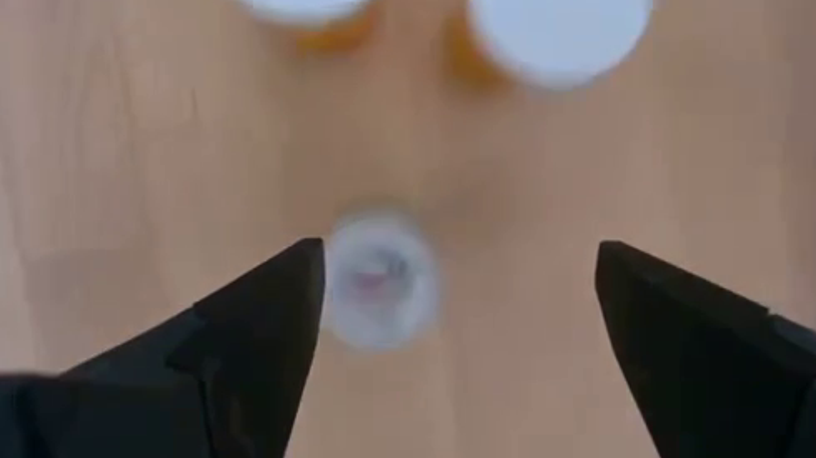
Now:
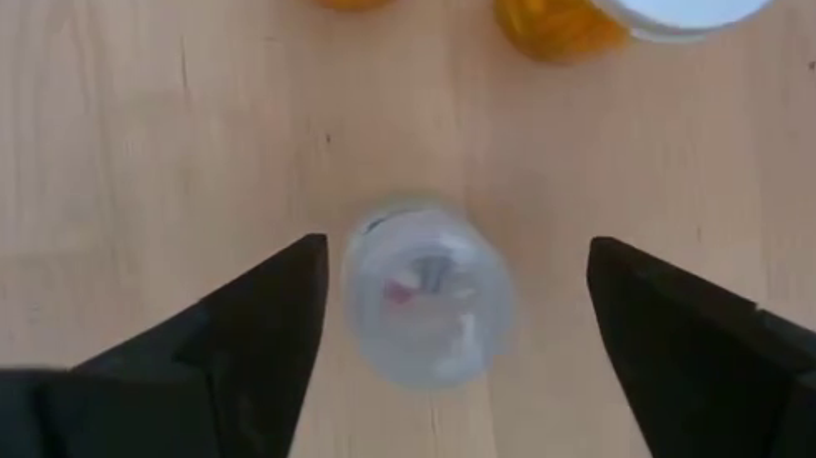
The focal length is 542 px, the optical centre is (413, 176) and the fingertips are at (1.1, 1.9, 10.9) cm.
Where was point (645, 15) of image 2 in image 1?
[537, 66]
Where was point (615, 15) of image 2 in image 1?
[516, 67]
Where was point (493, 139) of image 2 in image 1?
[446, 154]
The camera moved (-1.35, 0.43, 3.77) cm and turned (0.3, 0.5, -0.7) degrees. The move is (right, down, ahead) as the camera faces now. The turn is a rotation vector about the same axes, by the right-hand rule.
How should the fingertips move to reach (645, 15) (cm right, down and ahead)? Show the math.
Same point in image 1: (537, 66)
Lens distortion: small
With the camera's turn undone = (537, 66) rotated by (-0.3, -0.5, 0.7) degrees = (533, 71)
Parallax in x = 533 − 645 = -112 px
Pixels from centre = 533 − 413 = 120 px
Depth = (focal length × move right − pixels from centre × move ahead) ÷ parallax = (542 × (-1.35) − 120 × 3.77) ÷ (-112) = (-731.7 − 452.4) ÷ (-112) = -1184.1 ÷ (-112) = 10.6 cm
Right of the camera = (x − centre x) × depth ÷ focal length = (645 − 413) × 10.6 ÷ 542 = 4.5 cm
Down from the camera = (y − centre y) × depth ÷ focal length = (15 − 176) × 10.6 ÷ 542 = -3.1 cm
Offset = (right, down, depth) − fingertips = (4.5, -3.1, 10.6) − (1.1, 1.9, 10.9) = (3.4, -5.0, -0.3) cm
Between the fingers? no
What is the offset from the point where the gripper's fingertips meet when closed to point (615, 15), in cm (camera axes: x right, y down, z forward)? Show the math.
Same point in image 1: (516, 67)
Lens distortion: small
With the camera's turn undone = (516, 67) rotated by (-0.3, -0.5, 0.7) degrees = (512, 71)
Parallax in x = 512 − 615 = -103 px
Pixels from centre = 512 − 413 = 99 px
Depth = (focal length × move right − pixels from centre × move ahead) ÷ parallax = (542 × (-1.35) − 99 × 3.77) ÷ (-103) = (-731.7 − 373.23) ÷ (-103) = -1104.93 ÷ (-103) = 10.7 cm
Right of the camera = (x − centre x) × depth ÷ focal length = (615 − 413) × 10.7 ÷ 542 = 4.0 cm
Down from the camera = (y − centre y) × depth ÷ focal length = (15 − 176) × 10.7 ÷ 542 = -3.2 cm
Offset = (right, down, depth) − fingertips = (4.0, -3.2, 10.7) − (1.1, 1.9, 10.9) = (2.9, -5.1, -0.2) cm
Between the fingers? no
